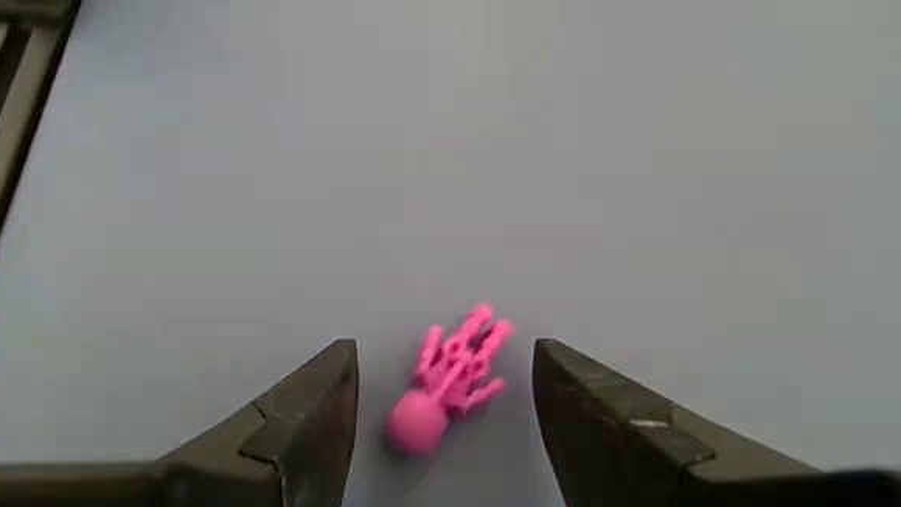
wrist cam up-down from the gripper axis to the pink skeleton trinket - Down: 0.3 cm
